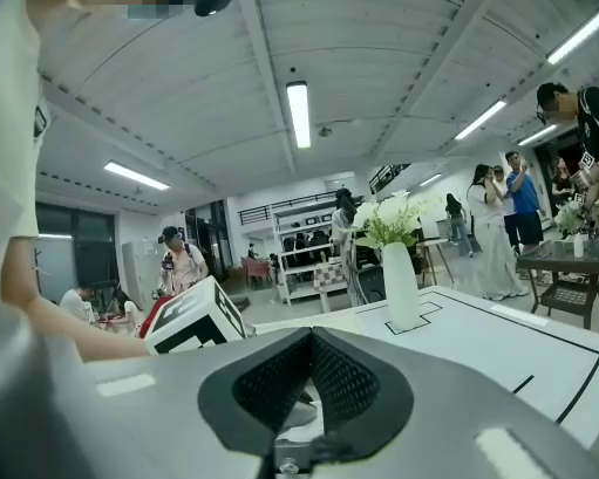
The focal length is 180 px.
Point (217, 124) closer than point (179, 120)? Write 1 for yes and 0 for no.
0

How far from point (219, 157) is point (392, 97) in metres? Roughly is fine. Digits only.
2.9

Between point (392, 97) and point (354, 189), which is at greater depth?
point (354, 189)

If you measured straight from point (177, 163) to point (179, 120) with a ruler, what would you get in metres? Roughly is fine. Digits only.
1.1

